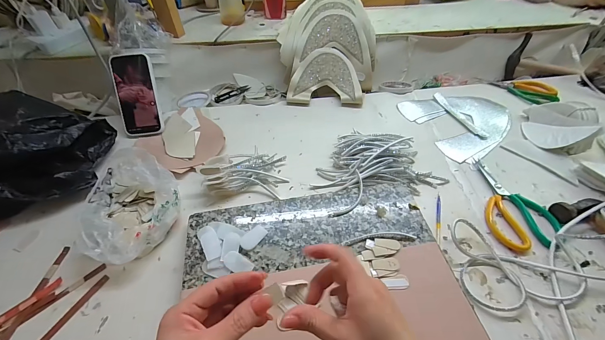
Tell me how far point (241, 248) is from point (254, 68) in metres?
0.515

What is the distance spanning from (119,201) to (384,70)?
2.322 ft

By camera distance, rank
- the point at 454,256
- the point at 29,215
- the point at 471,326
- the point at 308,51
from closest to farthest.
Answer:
the point at 471,326 → the point at 454,256 → the point at 29,215 → the point at 308,51

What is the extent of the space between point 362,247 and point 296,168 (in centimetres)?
20.5

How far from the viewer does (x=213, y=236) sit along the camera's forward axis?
0.400 metres

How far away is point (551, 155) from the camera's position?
0.542 meters

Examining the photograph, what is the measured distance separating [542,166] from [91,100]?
1056 mm

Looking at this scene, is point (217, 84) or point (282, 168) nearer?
point (282, 168)

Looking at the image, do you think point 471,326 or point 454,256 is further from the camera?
point 454,256

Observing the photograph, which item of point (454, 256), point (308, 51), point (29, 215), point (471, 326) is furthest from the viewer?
point (308, 51)

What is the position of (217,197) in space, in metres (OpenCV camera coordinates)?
(-0.155, 0.050, 0.482)

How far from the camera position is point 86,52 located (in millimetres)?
732

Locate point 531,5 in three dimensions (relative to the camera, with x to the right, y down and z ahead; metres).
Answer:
(0.728, -0.522, 0.841)

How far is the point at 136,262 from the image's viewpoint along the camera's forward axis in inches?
16.25

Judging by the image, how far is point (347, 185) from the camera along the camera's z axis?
48.7 cm

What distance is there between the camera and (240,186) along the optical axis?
1.599 ft

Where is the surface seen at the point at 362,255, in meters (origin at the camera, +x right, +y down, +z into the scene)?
(0.089, 0.126, 0.391)

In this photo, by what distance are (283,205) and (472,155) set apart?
0.409 meters

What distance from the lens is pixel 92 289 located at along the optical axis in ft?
1.272

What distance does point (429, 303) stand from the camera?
1.405ft

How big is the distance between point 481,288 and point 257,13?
0.864 m

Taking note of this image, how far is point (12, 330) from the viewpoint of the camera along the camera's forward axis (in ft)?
1.160

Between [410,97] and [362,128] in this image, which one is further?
[410,97]
